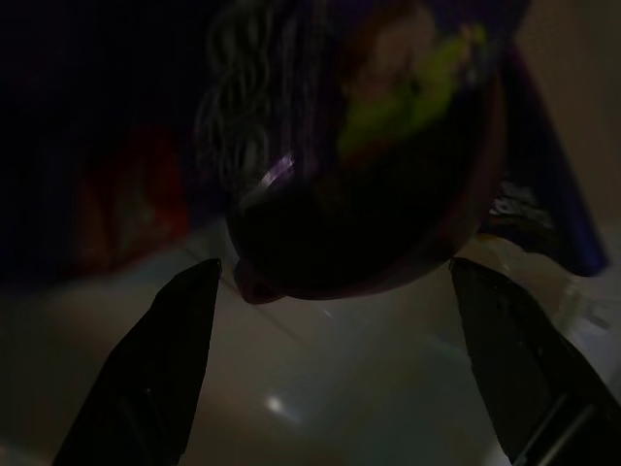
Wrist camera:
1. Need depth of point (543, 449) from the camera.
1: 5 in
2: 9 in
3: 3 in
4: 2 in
3: 3 in
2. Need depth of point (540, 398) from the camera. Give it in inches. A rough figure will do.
3 in.
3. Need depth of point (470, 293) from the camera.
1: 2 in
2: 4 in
2: 4 in
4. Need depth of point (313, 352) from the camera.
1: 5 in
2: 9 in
2: 9 in
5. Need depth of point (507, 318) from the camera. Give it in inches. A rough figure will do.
3 in.
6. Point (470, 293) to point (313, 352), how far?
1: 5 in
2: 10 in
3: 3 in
1: 5 in
